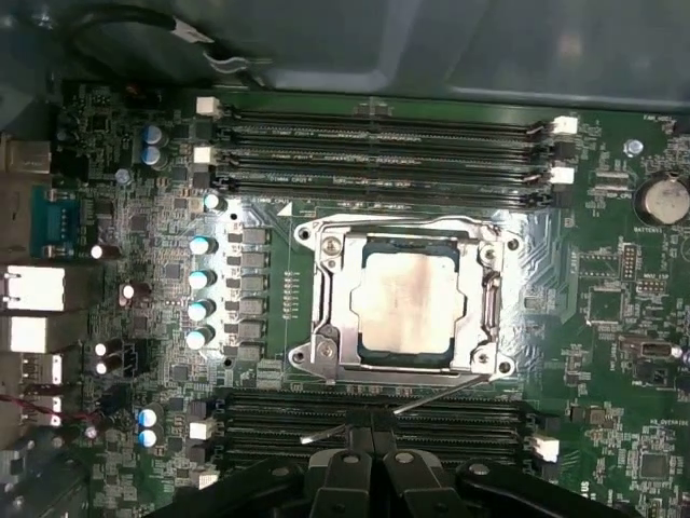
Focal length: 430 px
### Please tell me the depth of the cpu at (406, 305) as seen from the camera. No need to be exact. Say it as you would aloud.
Nineteen centimetres

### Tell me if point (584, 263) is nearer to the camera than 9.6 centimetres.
Nope

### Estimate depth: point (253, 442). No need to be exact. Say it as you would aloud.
Nineteen centimetres

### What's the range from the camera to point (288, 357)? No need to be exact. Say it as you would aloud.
Twenty centimetres

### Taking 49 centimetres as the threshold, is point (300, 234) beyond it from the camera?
Nope

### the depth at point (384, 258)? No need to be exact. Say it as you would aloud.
Nineteen centimetres

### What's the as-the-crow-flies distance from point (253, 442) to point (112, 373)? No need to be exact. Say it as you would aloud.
Seven centimetres

